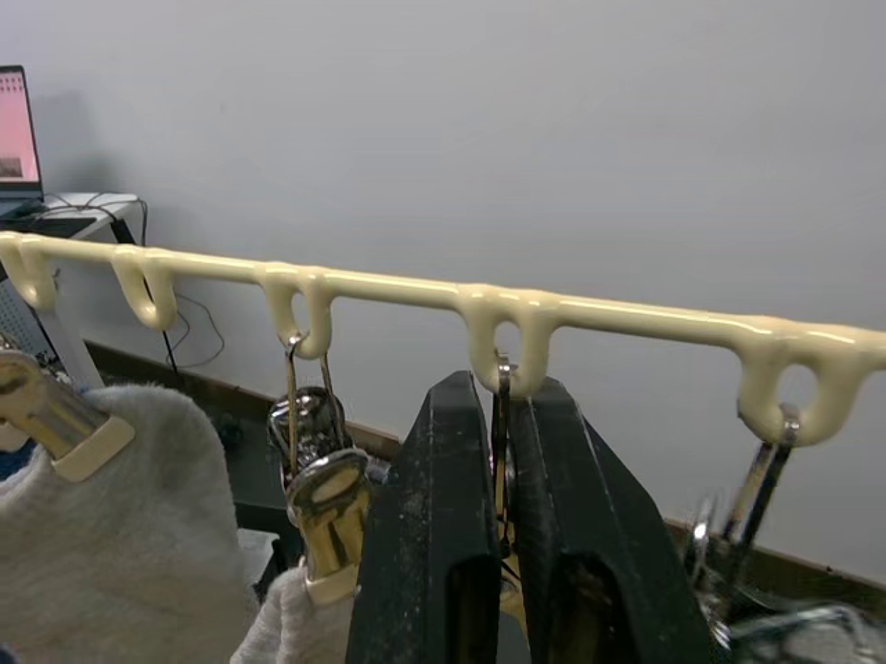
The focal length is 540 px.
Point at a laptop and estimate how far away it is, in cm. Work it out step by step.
Pixel: (20, 166)
Endpoints: (21, 67), (21, 215)
Span in the image = 215 - 67 = 148 px
Physical span ≈ 25.7 cm
Depth = focal length × physical span / span in the image = 540 × 25.7 / 148 = 93.8 cm
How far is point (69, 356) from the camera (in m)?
0.96
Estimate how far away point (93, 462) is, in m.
0.13
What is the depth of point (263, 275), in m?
0.10
